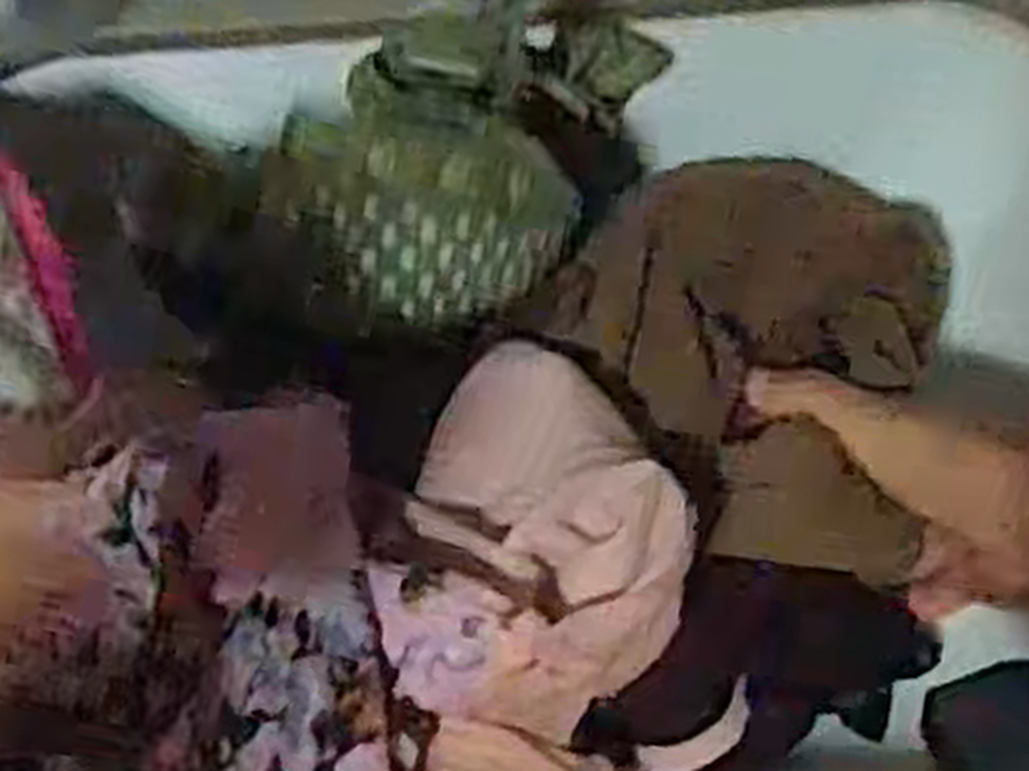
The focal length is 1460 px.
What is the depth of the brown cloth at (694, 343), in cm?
49.9
